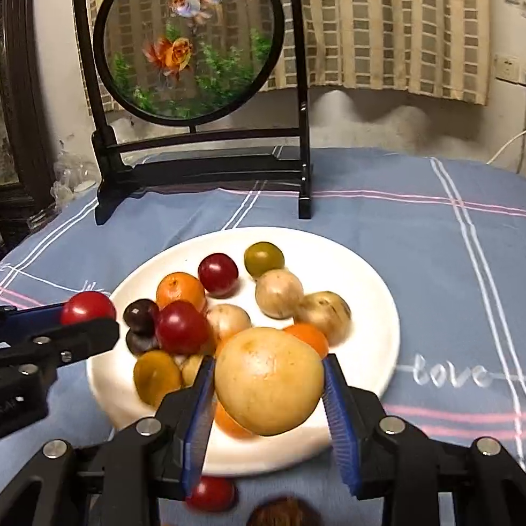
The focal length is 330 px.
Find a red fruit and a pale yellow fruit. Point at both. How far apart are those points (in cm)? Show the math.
Red fruit: pixel (182, 331), depth ~ 22.7 cm
Pale yellow fruit: pixel (269, 376), depth ~ 10.1 cm
Gap across the image ~ 6.3 cm
Depth gap = 22.7 - 10.1 = 12.6 cm
Distance = sqrt(gap across the image**2 + depth gap**2) = sqrt(6.3**2 + 12.6**2) = 14.1 cm
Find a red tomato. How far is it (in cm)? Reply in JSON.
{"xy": [87, 304], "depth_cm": 15.2}
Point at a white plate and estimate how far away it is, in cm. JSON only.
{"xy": [325, 265], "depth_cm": 31.6}
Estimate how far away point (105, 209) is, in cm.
49.9
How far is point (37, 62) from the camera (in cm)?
100.1
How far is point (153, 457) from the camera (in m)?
0.07
